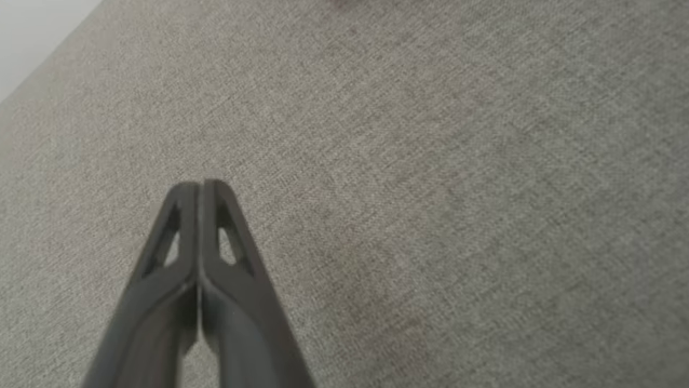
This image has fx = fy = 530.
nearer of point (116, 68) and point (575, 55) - Point (575, 55).
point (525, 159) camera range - 14.5 cm.
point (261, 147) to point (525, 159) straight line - 8.3 cm.
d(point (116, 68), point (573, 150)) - 22.8 cm.
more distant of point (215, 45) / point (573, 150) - Point (215, 45).
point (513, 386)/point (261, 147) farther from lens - Point (261, 147).
